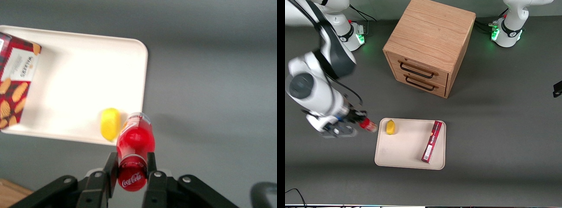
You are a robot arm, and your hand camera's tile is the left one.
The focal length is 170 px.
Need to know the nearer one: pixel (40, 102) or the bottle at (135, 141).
bottle at (135, 141)

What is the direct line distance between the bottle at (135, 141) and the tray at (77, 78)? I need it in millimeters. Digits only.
298

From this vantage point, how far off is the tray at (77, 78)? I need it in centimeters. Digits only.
42.0

